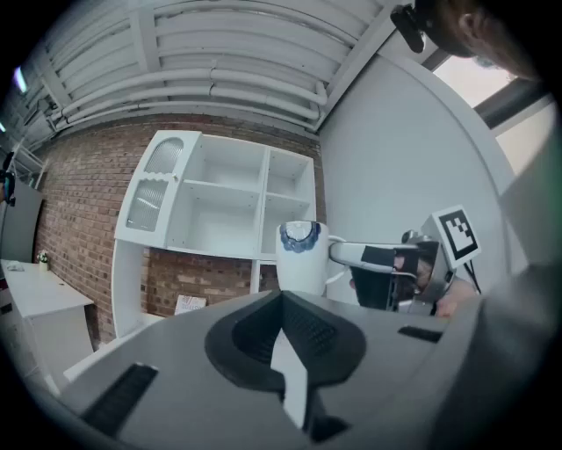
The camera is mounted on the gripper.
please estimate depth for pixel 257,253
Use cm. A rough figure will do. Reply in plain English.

The estimated depth of pixel 257,253 from the camera is 58 cm.

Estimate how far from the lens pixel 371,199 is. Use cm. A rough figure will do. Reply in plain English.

Pixel 371,199 sits 75 cm from the camera.

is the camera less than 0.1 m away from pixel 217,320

yes

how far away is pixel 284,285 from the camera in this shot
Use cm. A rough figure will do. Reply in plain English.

Pixel 284,285 lies at roughly 18 cm from the camera.

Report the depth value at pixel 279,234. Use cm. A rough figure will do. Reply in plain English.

Looking through the camera, pixel 279,234 is about 18 cm away.

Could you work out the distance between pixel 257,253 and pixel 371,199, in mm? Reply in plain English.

Straight-line distance, pixel 257,253 to pixel 371,199: 767 mm.

